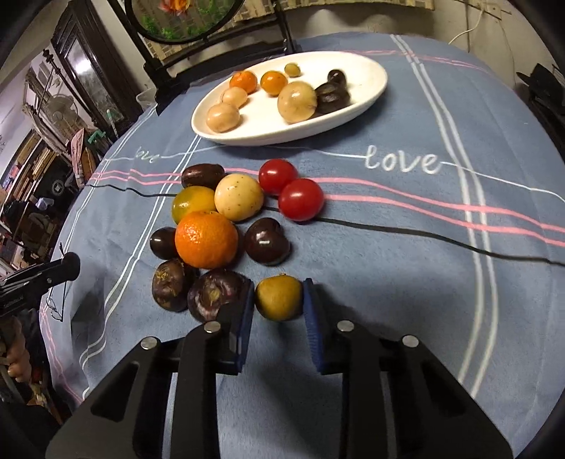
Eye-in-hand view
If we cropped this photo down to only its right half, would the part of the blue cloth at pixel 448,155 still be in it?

yes

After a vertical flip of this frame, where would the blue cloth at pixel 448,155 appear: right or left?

right

